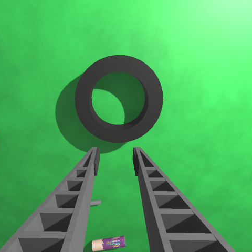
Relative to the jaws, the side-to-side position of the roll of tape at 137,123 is 3 centimeters to the right.
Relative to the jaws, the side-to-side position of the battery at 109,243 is 1 centimeter to the left.
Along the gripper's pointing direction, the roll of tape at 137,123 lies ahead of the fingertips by 10 centimeters.
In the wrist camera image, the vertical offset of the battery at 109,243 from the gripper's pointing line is 26 centimeters down.
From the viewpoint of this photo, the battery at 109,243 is 30 centimeters away.
